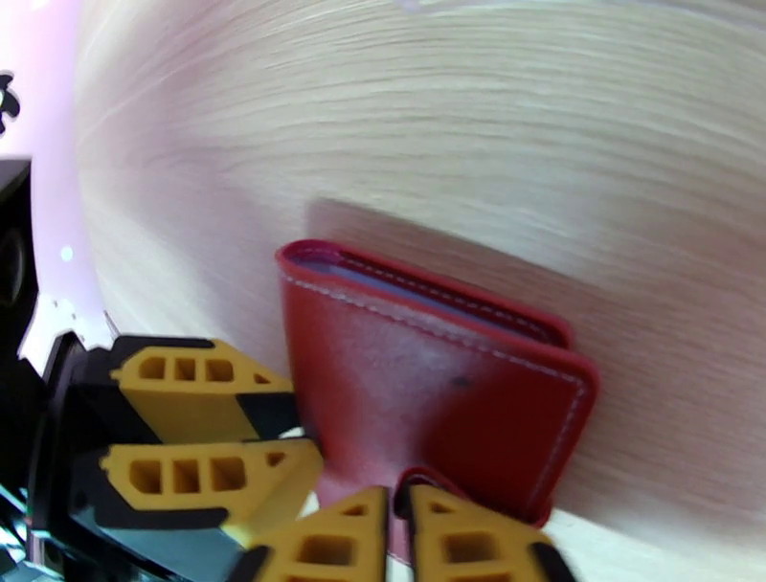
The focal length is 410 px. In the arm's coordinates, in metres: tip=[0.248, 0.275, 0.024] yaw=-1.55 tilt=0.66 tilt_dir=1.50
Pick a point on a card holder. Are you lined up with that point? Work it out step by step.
Card holder: pixel (421, 369)
Spot straight below the gripper: (449, 456)
Gap right in the image: about 0.000 m
Gap up in the image: about 0.037 m
Image right, in the arm's axes = (cos(yaw), sin(yaw)) = (cos(-1.55), sin(-1.55)) = (0.021, -1.000)
Image up, in the arm's axes = (-sin(yaw), cos(yaw)) = (1.000, 0.021)
Move = gap right * image right + gap up * image up = 0.000 * (0.021, -1.000) + 0.037 * (1.000, 0.021) = (0.037, 0.001) m
Goal = tip + move = (0.248, 0.275) + (0.037, 0.001) = (0.285, 0.276) m
Length of the move = sqrt(0.037^2 + 0.001^2) = 0.037 m
Lined up (within 0.02 m)? 0.037 >= 0.02, so no
